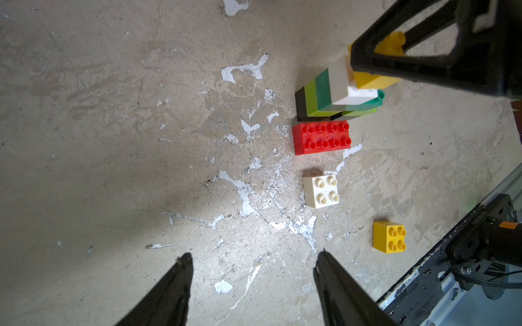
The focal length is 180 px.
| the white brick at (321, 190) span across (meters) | 0.037 |
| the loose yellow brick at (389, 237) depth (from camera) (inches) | 9.0 |
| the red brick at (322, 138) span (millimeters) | 67 |
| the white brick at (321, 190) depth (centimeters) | 19.9 |
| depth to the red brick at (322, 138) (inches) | 8.0 |
